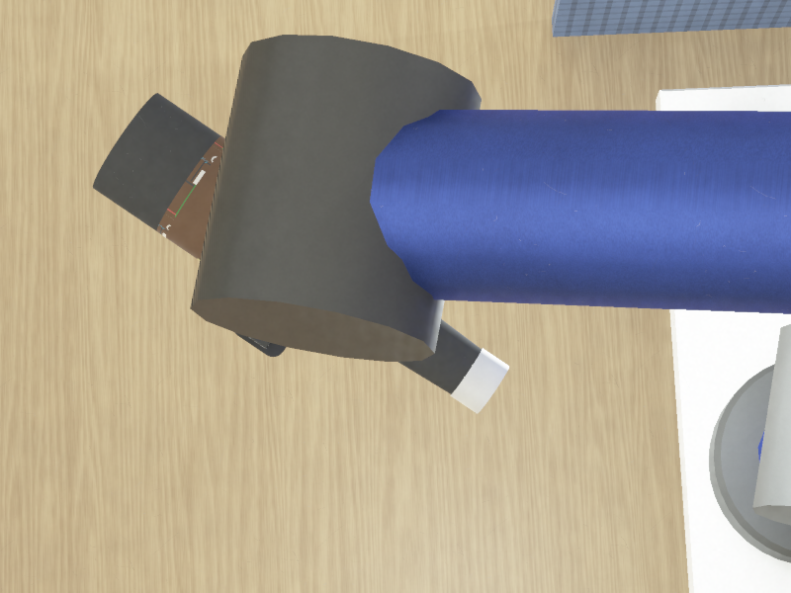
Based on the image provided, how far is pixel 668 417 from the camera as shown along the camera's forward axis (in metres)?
2.28

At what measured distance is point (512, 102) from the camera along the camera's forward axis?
7.691 ft

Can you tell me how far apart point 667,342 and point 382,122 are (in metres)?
1.41

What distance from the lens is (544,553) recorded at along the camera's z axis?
225.0cm

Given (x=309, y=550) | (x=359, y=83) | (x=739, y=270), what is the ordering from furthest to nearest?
(x=309, y=550), (x=359, y=83), (x=739, y=270)

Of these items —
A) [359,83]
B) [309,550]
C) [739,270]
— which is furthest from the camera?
[309,550]

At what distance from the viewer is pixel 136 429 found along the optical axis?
89.64 inches

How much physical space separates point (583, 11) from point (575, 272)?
1.43 metres

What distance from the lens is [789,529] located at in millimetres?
1469

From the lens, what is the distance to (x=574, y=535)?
2.25 m

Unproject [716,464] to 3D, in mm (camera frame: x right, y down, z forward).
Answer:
(208, 109, 1481)

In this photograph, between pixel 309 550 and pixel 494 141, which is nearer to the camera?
pixel 494 141

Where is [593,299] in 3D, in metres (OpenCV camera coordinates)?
(0.078, 0.001, 0.897)

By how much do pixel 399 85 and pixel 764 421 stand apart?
2.083 feet

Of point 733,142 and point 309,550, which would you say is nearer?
point 733,142

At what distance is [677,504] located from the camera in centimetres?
226.0

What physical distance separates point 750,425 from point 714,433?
0.03 meters

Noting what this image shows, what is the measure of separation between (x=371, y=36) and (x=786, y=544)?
1028mm

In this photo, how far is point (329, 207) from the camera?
905 mm

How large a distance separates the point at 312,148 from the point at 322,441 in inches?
54.31

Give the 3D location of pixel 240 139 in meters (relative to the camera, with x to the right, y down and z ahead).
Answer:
(-0.063, -0.064, 0.934)

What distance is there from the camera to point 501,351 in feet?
7.52
